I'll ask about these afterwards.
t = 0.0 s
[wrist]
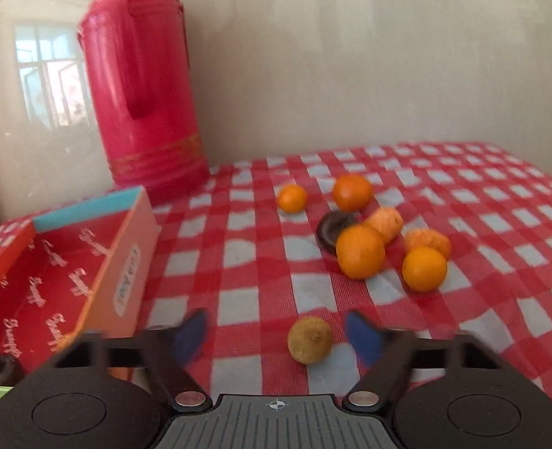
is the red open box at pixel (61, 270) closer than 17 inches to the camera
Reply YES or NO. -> YES
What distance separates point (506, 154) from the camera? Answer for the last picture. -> about 17.4 inches
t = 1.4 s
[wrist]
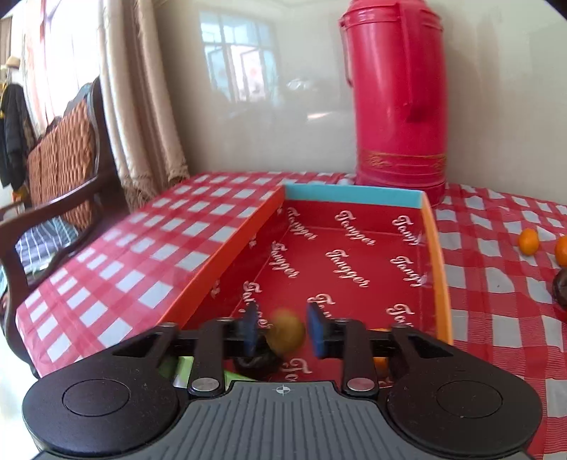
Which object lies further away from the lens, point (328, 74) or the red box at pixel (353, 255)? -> point (328, 74)
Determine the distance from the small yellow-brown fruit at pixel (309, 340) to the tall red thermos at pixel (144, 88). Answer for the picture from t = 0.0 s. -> about 12.6 inches
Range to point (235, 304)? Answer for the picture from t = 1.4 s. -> about 9.0 inches
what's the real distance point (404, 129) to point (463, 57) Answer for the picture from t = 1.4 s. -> about 9.3 inches
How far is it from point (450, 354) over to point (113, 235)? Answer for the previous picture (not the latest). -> about 13.0 inches
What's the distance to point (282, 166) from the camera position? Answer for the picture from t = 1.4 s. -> about 22.7 inches
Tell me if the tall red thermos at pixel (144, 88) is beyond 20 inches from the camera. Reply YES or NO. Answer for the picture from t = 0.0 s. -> NO
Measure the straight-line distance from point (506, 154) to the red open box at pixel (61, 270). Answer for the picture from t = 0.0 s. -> about 29.3 inches
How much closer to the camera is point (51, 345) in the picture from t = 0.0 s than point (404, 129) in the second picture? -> 4.7 inches
